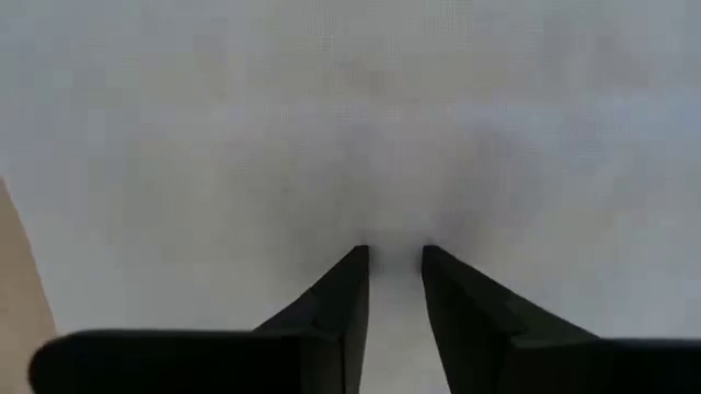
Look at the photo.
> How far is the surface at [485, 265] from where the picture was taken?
4.7 in
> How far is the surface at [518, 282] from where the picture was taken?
4.7 in
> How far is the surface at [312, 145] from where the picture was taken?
4.1 in
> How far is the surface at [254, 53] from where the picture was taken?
3.7 in
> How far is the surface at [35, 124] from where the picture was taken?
4.0 in
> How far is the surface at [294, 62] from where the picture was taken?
3.8 in
